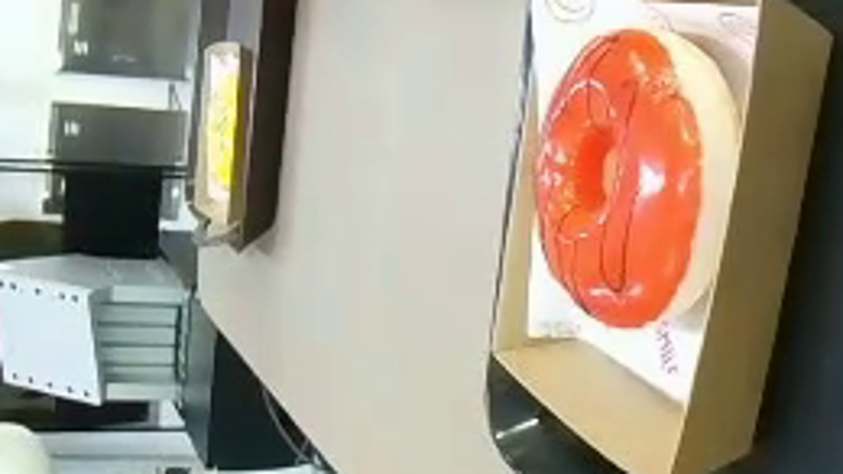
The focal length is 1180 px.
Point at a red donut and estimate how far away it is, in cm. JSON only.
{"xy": [640, 118], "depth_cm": 34.2}
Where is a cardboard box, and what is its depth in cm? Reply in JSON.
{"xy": [656, 439], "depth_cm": 34.4}
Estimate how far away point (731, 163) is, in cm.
31.2
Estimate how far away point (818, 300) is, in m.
0.32
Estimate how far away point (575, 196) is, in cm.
37.0
